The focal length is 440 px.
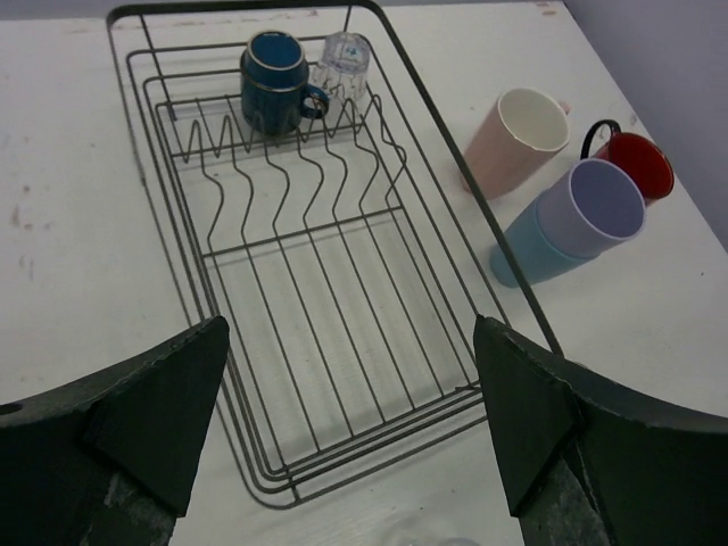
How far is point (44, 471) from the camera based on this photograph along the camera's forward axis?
7.1 centimetres

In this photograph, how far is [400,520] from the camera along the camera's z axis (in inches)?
14.71

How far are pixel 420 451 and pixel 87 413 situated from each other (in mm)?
357

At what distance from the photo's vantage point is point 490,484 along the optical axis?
1.330 ft

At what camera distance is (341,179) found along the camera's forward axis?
48.6 centimetres

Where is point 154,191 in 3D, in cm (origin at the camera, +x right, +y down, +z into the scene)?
(-20.8, -8.1, 42.3)

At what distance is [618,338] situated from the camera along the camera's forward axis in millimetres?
505

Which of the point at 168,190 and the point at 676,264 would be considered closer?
the point at 168,190

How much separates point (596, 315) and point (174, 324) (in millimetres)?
449

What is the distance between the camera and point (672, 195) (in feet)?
2.07

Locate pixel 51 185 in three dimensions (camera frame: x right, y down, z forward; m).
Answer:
(-0.292, -0.083, 0.401)

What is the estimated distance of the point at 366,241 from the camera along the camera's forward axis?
0.46 meters

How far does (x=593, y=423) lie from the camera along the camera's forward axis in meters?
0.07

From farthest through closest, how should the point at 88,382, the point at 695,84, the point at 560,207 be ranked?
1. the point at 695,84
2. the point at 560,207
3. the point at 88,382

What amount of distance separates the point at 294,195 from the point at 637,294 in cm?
42.7

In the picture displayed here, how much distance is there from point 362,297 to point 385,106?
255mm

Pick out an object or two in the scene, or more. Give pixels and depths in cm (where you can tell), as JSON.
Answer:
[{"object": "lavender cup", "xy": [597, 205], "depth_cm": 41.1}, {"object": "pink mug", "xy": [518, 139]}, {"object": "glass", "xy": [341, 68]}, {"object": "red mug", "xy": [635, 159], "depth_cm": 53.6}]

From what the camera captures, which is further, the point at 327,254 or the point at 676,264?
the point at 676,264
